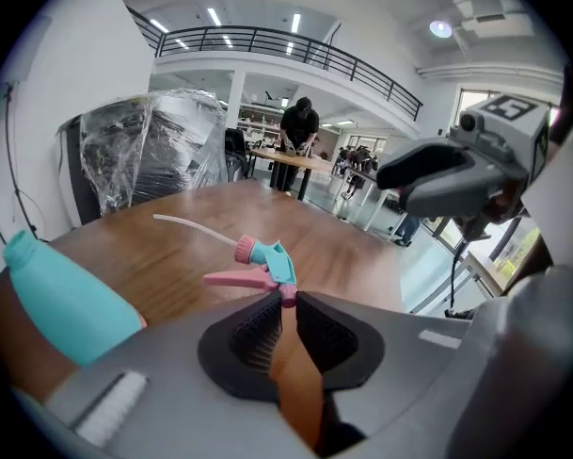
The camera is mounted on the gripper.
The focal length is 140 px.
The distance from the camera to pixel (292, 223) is 0.35 metres.
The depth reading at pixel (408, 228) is 2.11 metres.
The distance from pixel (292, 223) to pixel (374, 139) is 5.50 metres.
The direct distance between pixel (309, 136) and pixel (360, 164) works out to 1.62 metres.
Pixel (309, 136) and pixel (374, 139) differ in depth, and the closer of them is pixel (309, 136).
